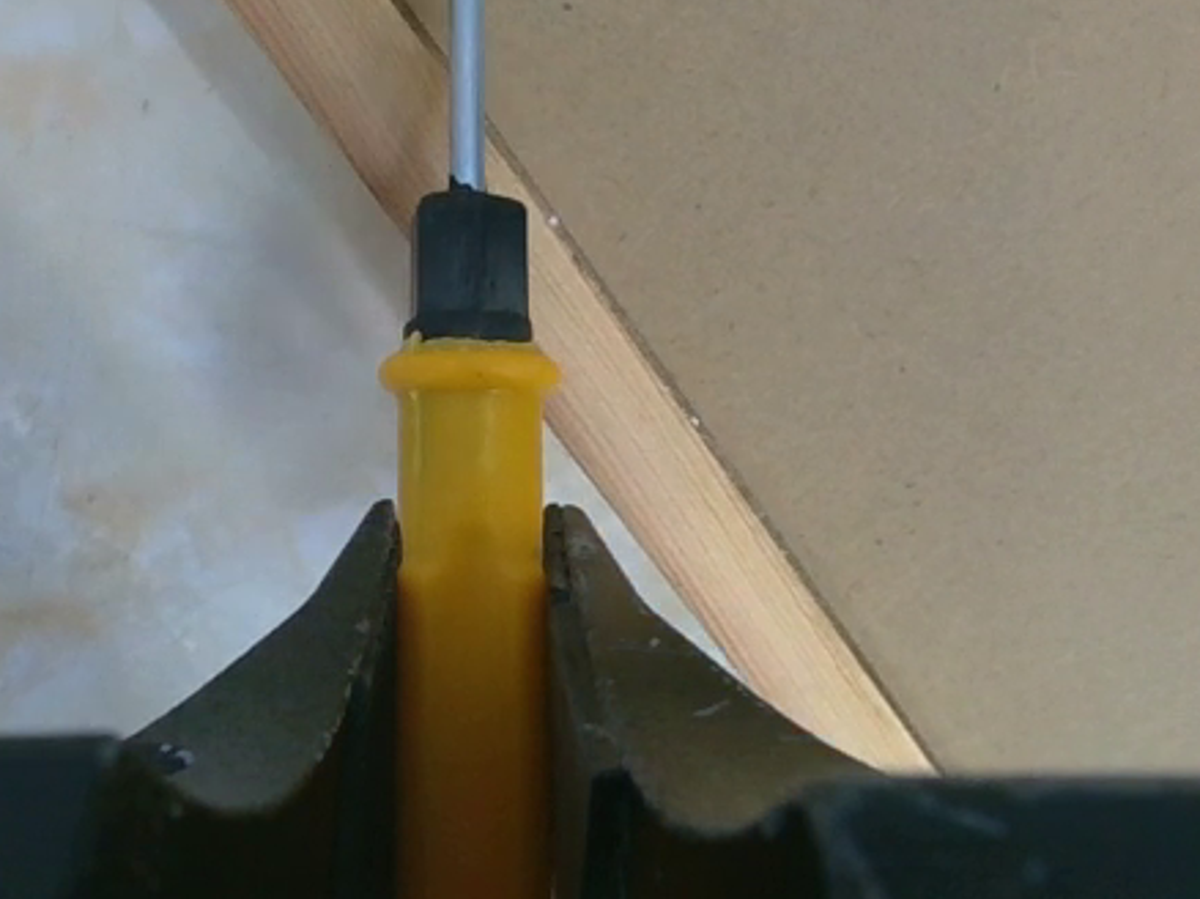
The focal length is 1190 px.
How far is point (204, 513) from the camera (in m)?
0.168
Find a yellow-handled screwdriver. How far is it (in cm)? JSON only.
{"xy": [467, 376], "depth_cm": 12.4}
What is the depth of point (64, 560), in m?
0.167
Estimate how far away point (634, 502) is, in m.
0.170
